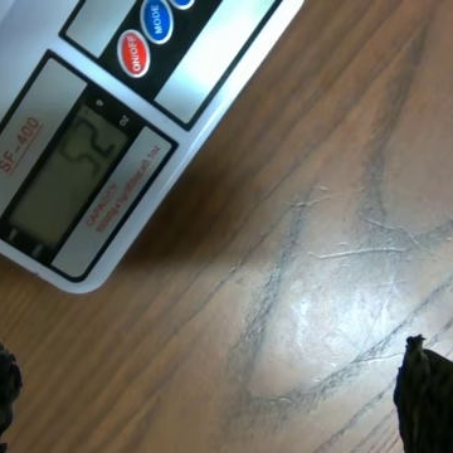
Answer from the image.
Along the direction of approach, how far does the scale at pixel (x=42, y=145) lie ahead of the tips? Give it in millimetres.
75
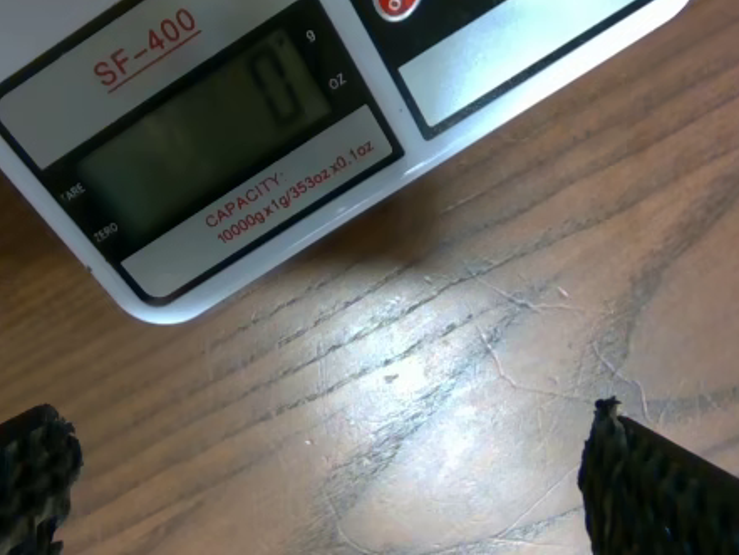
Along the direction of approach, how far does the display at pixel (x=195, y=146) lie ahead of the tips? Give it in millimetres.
42
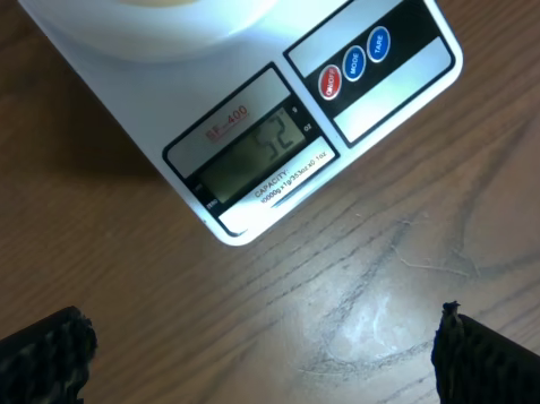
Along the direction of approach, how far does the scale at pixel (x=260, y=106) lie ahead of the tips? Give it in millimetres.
105
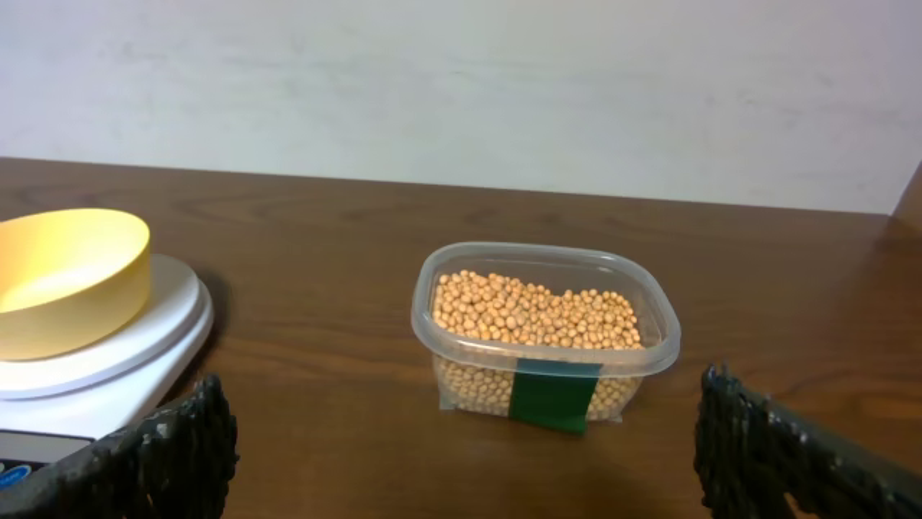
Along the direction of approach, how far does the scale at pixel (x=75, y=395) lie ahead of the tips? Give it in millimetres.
138
